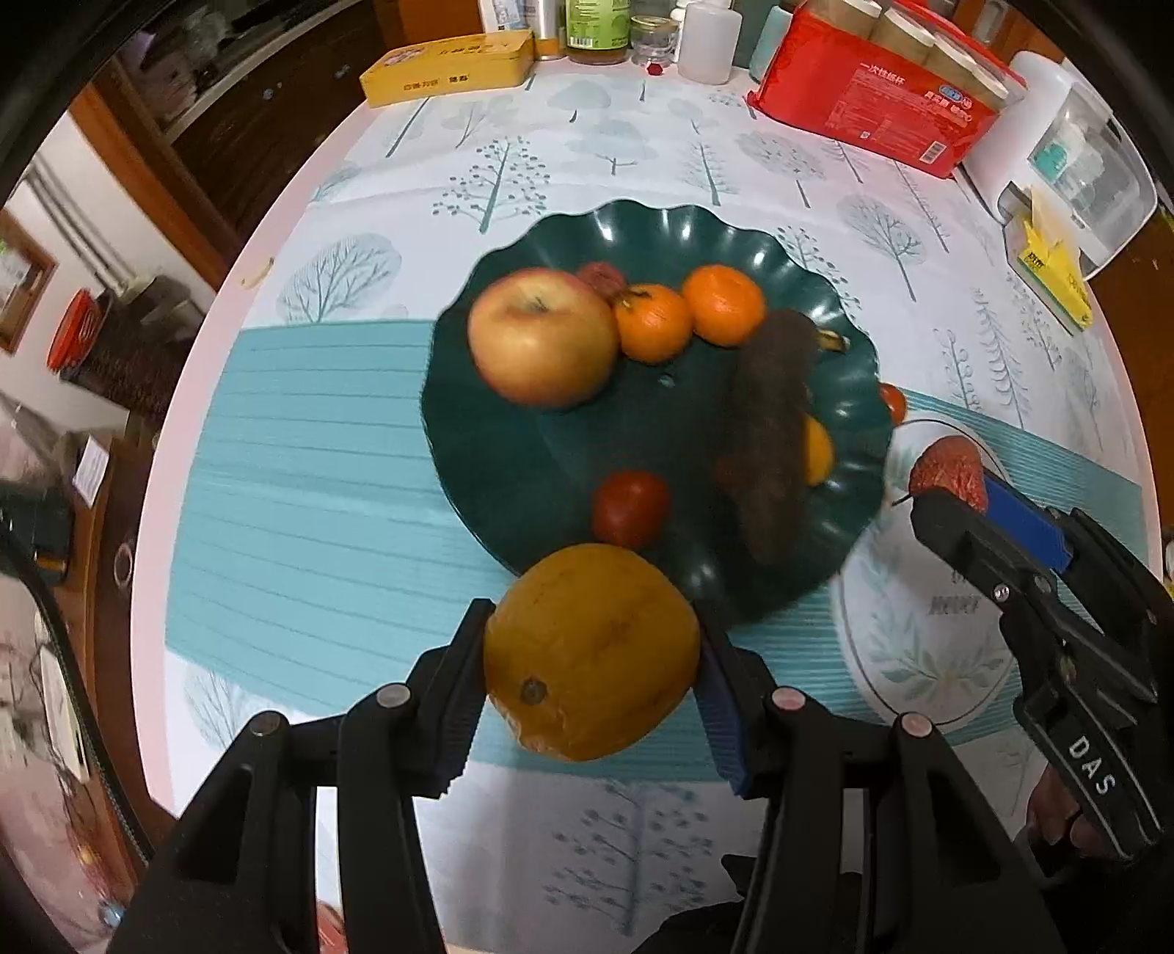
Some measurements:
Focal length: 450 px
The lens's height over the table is 20.9 centimeters.
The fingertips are 7.4 centimeters off the table.
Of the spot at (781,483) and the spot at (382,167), the spot at (781,483) is higher.
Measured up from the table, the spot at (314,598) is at 0.0 centimeters.
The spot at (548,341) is 6.0 centimeters above the table.
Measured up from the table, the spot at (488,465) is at 1.6 centimeters.
